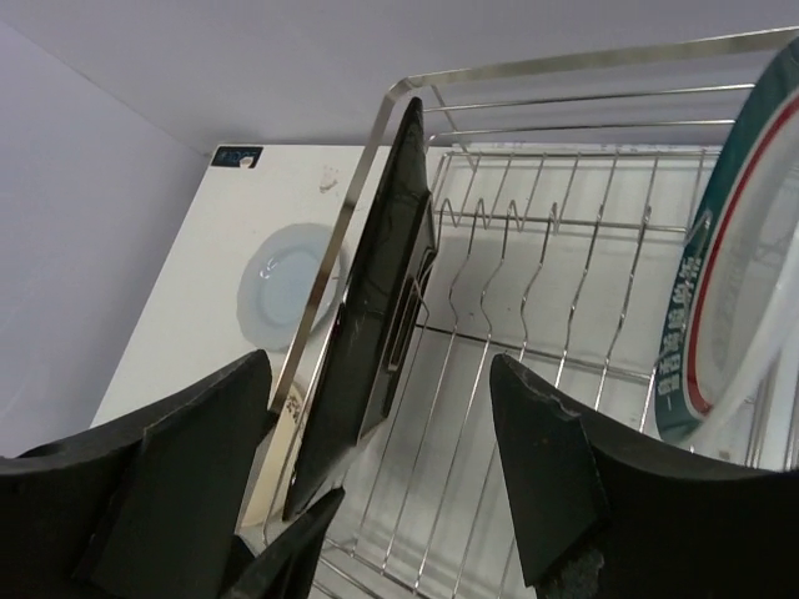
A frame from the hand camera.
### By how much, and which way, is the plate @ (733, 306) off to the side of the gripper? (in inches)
The side offset from the fingertips to the plate @ (733, 306) works out to 7.2 in to the right.

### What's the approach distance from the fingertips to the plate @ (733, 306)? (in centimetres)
The forward offset of the plate @ (733, 306) from the gripper's fingertips along the tool axis is 8.2 cm.

